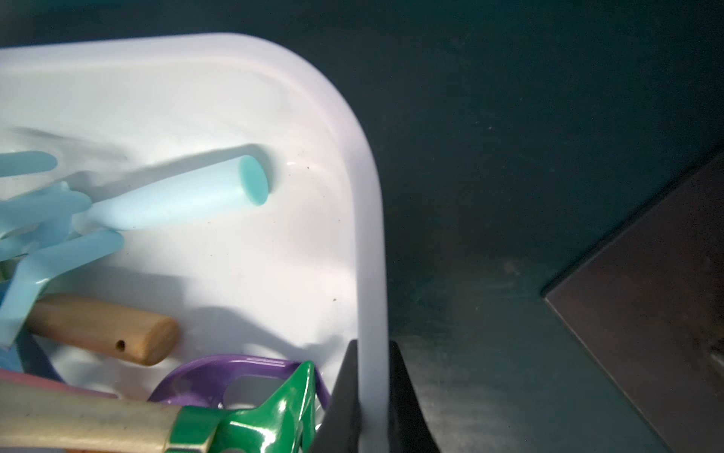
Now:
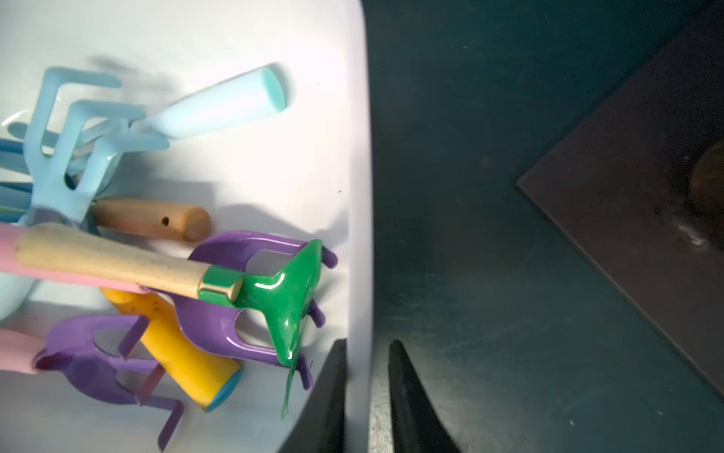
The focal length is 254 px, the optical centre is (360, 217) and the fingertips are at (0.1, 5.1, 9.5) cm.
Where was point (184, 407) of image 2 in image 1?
out of view
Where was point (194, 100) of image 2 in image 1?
[154, 187]
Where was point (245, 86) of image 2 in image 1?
[218, 179]
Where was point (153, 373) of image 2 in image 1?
out of view
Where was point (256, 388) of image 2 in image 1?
out of view
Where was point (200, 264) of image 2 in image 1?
[165, 412]
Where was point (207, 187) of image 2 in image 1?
[175, 282]
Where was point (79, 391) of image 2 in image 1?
out of view
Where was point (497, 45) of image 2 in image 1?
[527, 130]
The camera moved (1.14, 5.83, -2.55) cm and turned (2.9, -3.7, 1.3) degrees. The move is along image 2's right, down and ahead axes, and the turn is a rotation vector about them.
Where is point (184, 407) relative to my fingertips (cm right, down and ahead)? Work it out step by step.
Same point in image 1: out of view, so can't triangulate
Depth by eye ≈ 14.1 cm
Right of the camera ≈ -9.8 cm
Down from the camera ≈ 9.9 cm
From the fingertips = (right, down, depth) - fingertips = (-9.8, 9.9, 14.1) - (0.1, 5.1, 9.5) = (-9.9, 4.8, 4.6) cm
Would closing now pinch that exact spot? no
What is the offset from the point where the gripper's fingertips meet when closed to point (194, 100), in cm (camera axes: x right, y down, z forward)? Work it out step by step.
Same point in image 1: (154, 187)
Lens distortion: small
Corrected for the turn = (154, 187) rotated by (-2.9, 3.7, -1.3) degrees = (180, 205)
Disparity in y = 205 - 100 = 105 px
Pixels from centre = 205 - 217 = -12 px
Depth = (focal length · move down - pixels from centre · move ahead) / disparity = (254 · 5.83 - (-12) · (-2.55)) / 105 = (1480.82 - 30.6) / 105 = 1450.22 / 105 = 13.8 cm
Right of the camera ≈ -9.1 cm
Down from the camera ≈ -5.9 cm
From the fingertips = (right, down, depth) - fingertips = (-9.1, -5.9, 13.8) - (0.1, 5.1, 9.5) = (-9.2, -11.0, 4.3) cm
Would closing now pinch that exact spot? no
